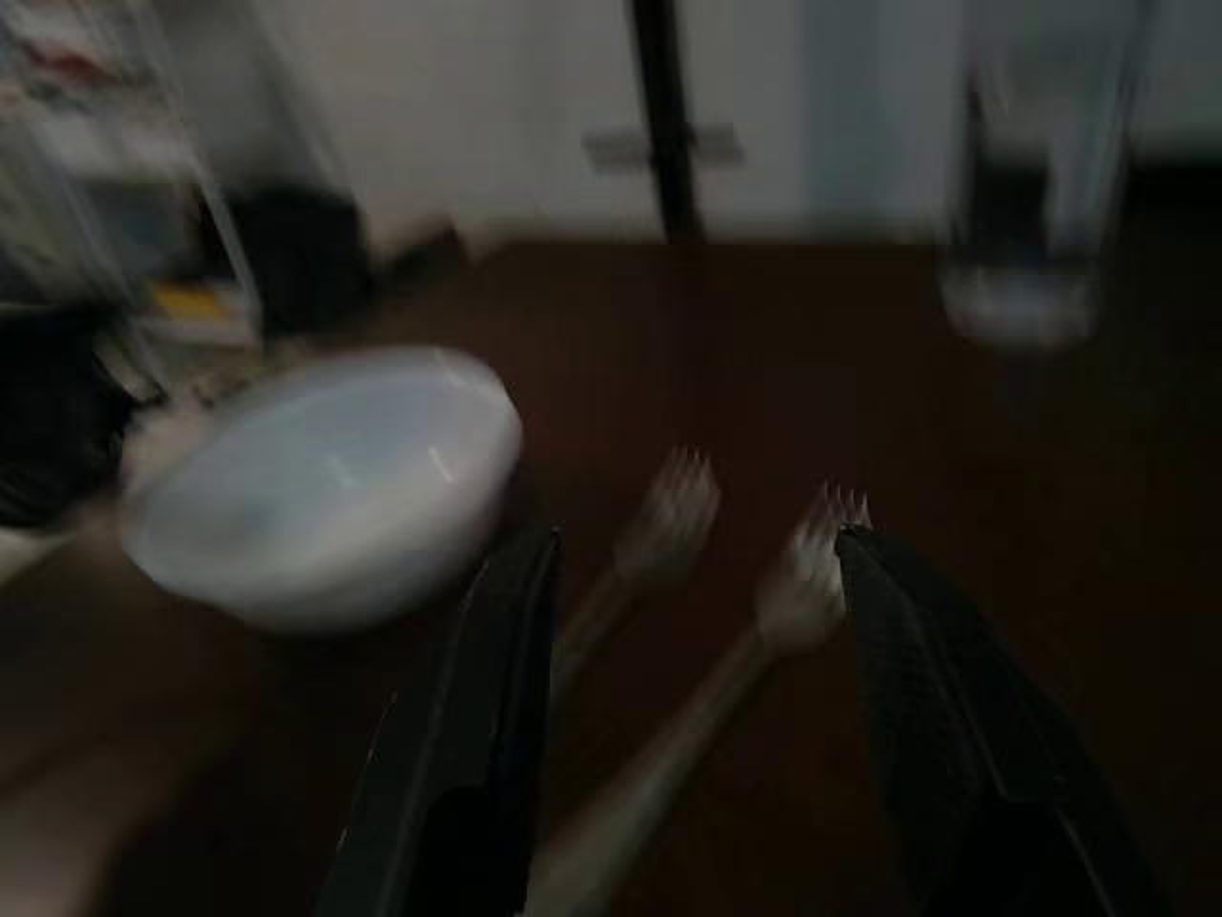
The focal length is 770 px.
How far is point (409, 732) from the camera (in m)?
0.070
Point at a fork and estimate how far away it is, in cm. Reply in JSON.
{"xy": [579, 870], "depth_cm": 19.0}
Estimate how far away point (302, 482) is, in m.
0.347
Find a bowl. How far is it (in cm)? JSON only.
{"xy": [340, 488], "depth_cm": 34.8}
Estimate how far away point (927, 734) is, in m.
0.077
